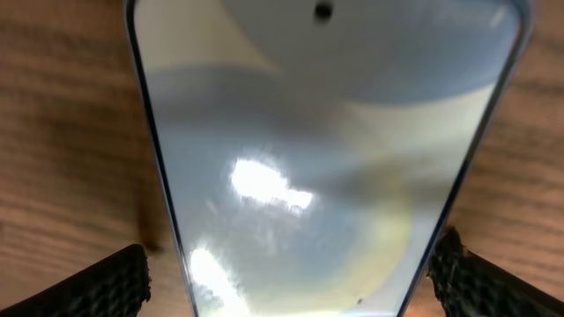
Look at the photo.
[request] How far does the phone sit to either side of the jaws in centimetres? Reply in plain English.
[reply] 0.9cm right, more or less.
